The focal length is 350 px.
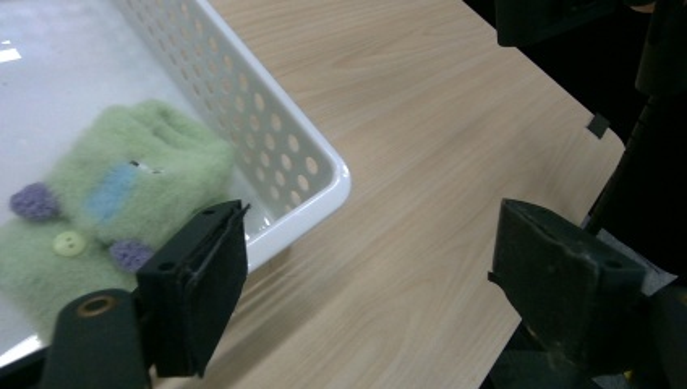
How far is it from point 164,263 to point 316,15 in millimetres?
357

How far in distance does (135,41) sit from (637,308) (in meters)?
0.319

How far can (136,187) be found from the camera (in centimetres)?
15.8

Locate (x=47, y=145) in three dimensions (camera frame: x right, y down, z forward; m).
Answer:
(-0.171, -0.028, 0.203)

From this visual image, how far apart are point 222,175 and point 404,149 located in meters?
0.166

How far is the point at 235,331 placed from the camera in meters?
0.185

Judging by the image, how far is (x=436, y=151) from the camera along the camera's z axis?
31.1 cm

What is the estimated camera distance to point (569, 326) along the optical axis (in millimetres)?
67

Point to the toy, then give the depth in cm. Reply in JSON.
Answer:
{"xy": [106, 195], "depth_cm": 15.2}

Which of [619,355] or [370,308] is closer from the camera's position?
[619,355]

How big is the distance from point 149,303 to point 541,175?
361 millimetres

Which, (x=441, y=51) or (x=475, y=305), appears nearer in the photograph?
(x=475, y=305)

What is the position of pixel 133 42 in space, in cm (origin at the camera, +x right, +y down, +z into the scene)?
(-15.6, -11.3, 26.1)

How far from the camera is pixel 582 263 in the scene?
0.207 ft

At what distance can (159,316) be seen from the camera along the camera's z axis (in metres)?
0.064

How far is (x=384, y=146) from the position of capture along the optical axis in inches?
11.52

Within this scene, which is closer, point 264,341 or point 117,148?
point 117,148

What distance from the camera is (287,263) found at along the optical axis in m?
0.213
